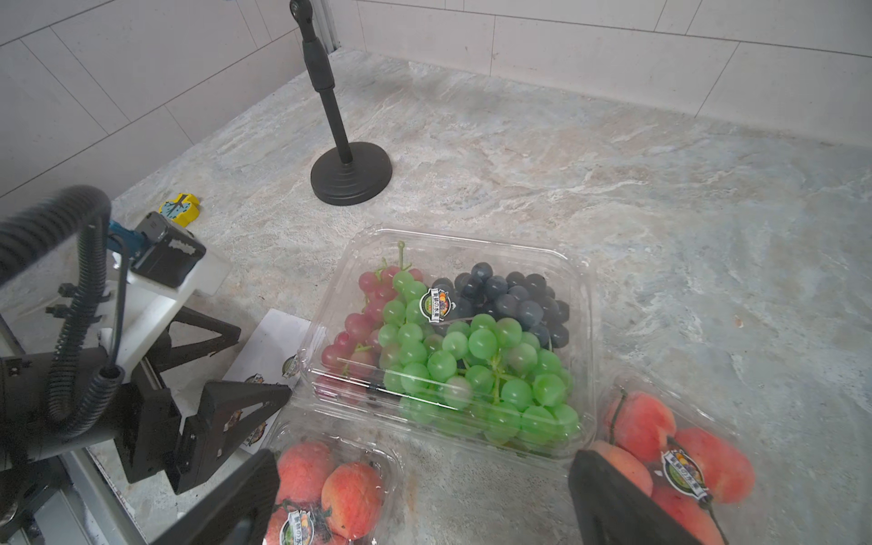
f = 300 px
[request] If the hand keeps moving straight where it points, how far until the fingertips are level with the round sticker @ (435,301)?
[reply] Along the gripper's pointing direction, the round sticker @ (435,301) lies ahead of the fingertips by 4.8 in.
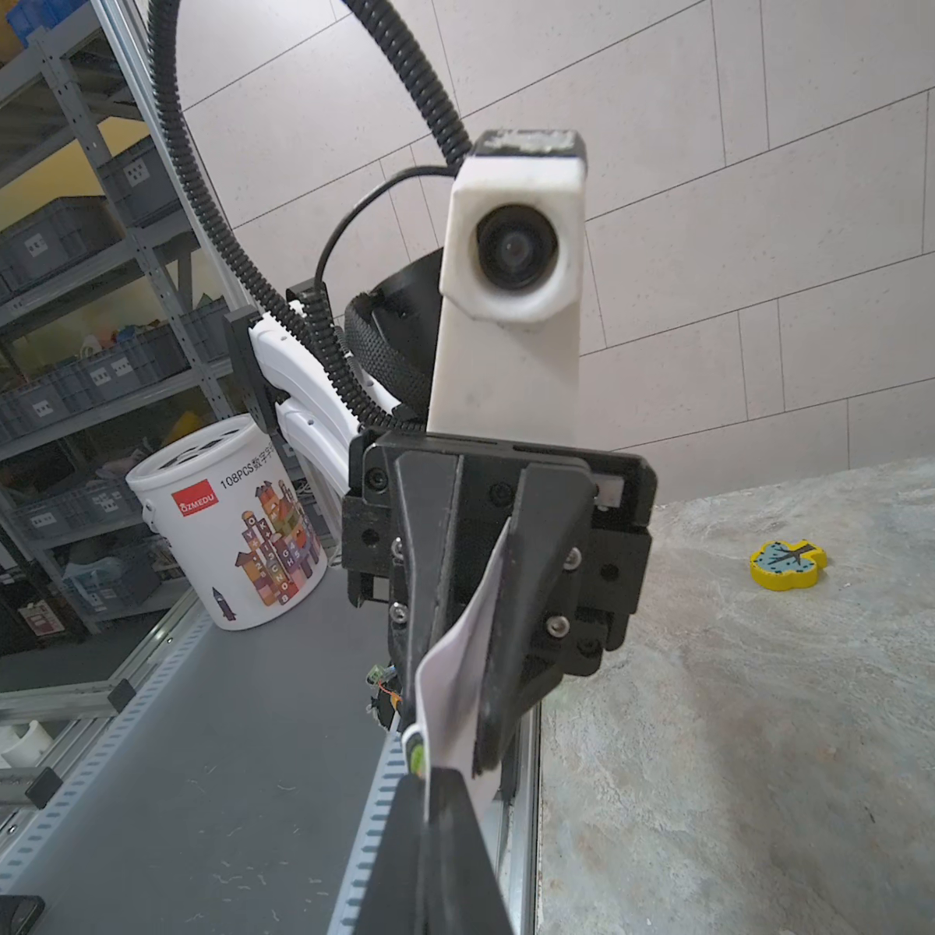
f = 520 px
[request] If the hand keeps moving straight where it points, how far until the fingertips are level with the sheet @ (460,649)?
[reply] Along the gripper's pointing direction, the sheet @ (460,649) lies ahead of the fingertips by 1.0 in.
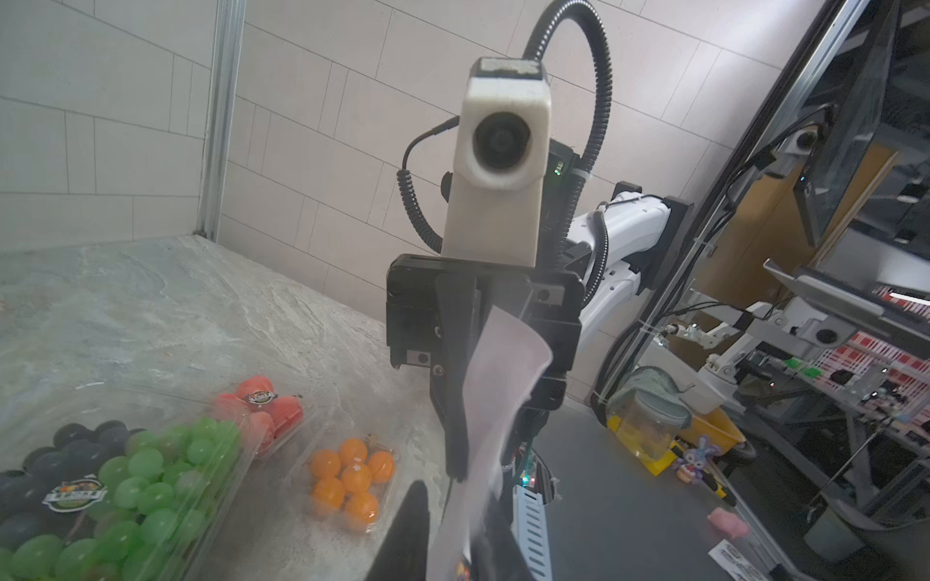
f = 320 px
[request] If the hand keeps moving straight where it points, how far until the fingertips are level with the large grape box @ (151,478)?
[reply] Along the gripper's pointing direction, the large grape box @ (151,478) lies ahead of the fingertips by 3.5 in.
